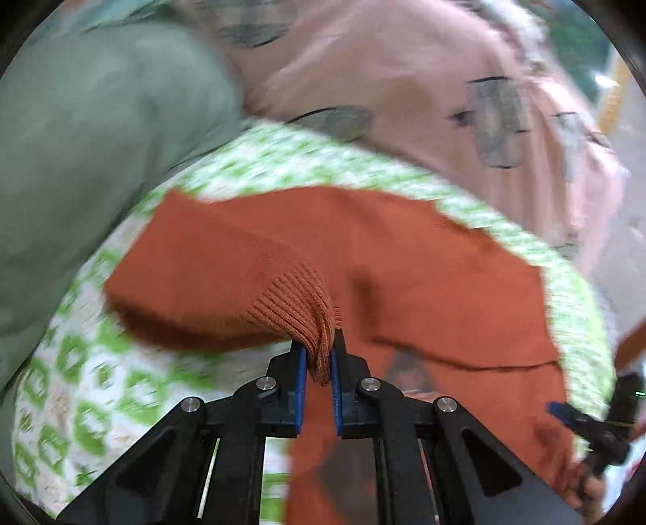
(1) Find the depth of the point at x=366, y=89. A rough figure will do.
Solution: 34 cm.
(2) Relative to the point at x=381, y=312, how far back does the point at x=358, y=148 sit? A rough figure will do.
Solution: 16 cm.
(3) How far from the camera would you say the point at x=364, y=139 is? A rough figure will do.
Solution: 43 cm.
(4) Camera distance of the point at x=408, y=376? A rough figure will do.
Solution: 23 cm.
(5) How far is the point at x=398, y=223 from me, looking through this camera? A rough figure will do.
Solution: 35 cm.
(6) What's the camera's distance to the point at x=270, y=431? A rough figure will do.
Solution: 7 cm.
